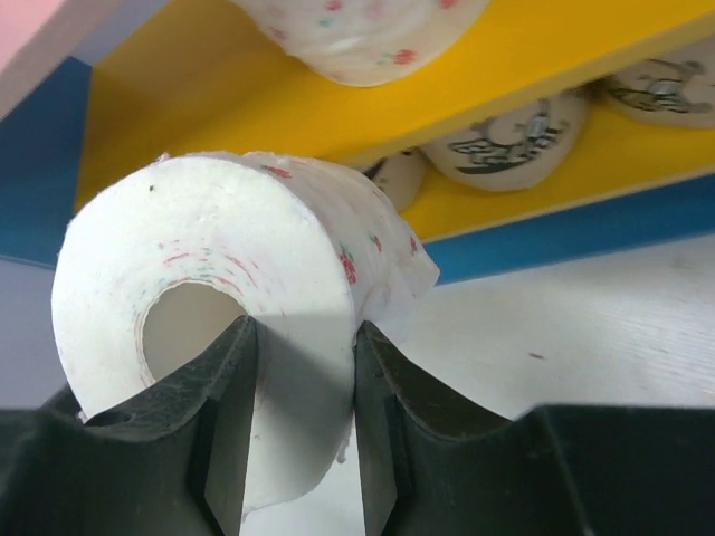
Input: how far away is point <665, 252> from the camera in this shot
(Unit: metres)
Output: 0.39 m
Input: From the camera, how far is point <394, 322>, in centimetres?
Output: 16 cm
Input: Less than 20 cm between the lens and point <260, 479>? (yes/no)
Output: yes
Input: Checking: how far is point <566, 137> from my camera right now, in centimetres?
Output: 28 cm
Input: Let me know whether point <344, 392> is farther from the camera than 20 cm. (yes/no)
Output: no
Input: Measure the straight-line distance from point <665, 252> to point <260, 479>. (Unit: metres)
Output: 0.37 m
